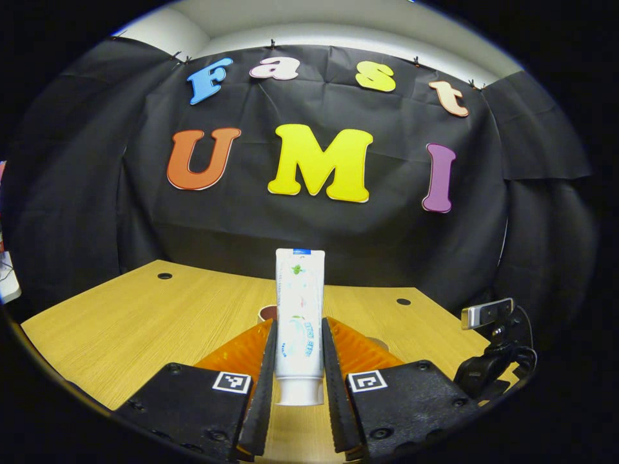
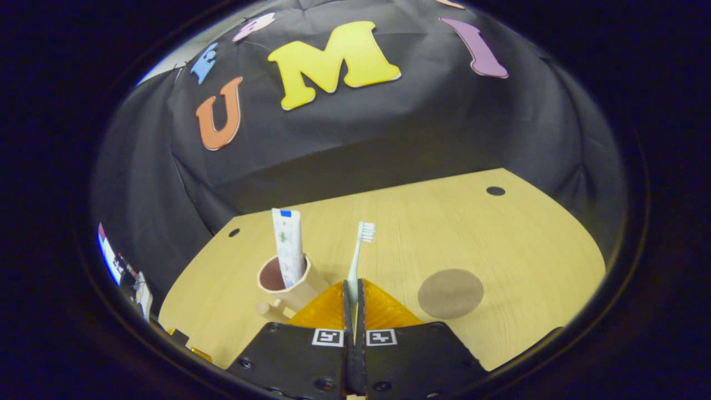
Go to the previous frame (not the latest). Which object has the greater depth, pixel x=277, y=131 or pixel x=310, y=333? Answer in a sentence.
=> From the camera's viewpoint, the farther of pixel x=277, y=131 and pixel x=310, y=333 is pixel x=277, y=131.
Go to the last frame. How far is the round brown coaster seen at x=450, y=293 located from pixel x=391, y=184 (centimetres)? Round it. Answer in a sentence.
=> The direct distance between the round brown coaster seen at x=450, y=293 and pixel x=391, y=184 works out to 41 centimeters.
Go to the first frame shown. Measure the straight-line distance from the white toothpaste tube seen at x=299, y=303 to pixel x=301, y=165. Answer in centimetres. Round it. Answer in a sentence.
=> The vector from the white toothpaste tube seen at x=299, y=303 to pixel x=301, y=165 has a length of 62 centimeters.
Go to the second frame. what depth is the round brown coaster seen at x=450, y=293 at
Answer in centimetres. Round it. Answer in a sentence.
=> The picture puts the round brown coaster seen at x=450, y=293 at a depth of 20 centimeters.
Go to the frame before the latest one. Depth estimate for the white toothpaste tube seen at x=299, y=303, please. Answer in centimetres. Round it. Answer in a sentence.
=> The picture puts the white toothpaste tube seen at x=299, y=303 at a depth of 12 centimeters.
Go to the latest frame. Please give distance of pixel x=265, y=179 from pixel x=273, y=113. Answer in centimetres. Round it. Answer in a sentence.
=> Measured in 3D, the distance from pixel x=265, y=179 to pixel x=273, y=113 is 27 centimeters.
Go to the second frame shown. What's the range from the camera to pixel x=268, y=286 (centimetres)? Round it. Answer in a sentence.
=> From where the picture was taken, pixel x=268, y=286 is about 18 centimeters away.
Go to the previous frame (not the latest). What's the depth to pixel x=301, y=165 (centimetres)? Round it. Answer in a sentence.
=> Pixel x=301, y=165 lies at roughly 66 centimeters from the camera.
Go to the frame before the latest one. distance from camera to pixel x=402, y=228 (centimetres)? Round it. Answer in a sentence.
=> The camera is separated from pixel x=402, y=228 by 69 centimeters.
